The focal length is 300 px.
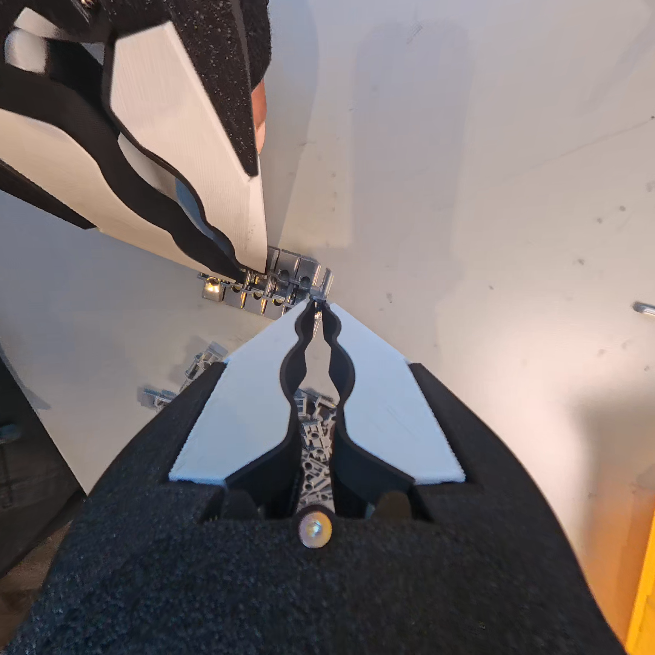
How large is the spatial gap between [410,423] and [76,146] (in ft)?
0.386

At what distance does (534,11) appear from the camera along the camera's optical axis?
5.09 inches

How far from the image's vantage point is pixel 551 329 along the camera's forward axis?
17.0 cm

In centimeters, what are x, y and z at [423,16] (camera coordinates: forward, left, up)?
(13.1, -4.0, 13.1)

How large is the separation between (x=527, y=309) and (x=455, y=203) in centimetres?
6.9

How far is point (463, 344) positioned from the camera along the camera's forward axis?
6.92 inches

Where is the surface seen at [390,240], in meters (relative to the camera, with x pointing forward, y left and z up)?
(0.160, -0.033, 0.045)

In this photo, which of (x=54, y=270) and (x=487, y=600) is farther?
(x=54, y=270)

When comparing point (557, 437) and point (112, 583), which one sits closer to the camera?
point (112, 583)

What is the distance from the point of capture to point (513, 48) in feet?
0.438

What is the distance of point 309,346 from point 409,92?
133 mm

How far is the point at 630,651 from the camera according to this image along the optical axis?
0.730ft

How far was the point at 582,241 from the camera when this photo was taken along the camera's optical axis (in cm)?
15.5

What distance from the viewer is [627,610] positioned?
0.234 metres

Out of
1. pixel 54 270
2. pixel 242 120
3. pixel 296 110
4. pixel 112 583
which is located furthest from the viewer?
pixel 54 270

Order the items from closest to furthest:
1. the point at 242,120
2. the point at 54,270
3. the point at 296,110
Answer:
the point at 242,120, the point at 296,110, the point at 54,270

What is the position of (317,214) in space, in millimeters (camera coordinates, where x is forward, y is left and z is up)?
(158, 5, 59)

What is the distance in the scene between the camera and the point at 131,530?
0.175 feet

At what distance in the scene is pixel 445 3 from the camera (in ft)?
0.426

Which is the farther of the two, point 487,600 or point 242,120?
point 242,120

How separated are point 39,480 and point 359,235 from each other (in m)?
0.279

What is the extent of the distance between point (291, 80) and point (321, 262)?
8.2cm

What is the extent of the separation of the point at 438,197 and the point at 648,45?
0.095 meters
